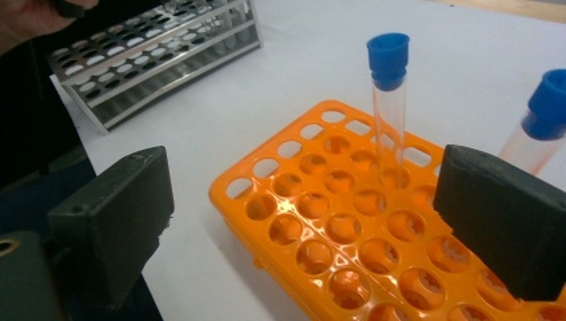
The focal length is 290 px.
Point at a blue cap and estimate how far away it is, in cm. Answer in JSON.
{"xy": [387, 46], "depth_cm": 11.4}
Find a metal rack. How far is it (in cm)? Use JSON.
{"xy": [156, 56], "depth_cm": 35.8}
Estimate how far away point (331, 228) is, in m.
0.157
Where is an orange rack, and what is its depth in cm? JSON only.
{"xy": [349, 237], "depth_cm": 15.1}
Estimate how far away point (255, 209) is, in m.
0.177
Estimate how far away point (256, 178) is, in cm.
18.7
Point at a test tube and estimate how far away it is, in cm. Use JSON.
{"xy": [535, 141], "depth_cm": 10.1}
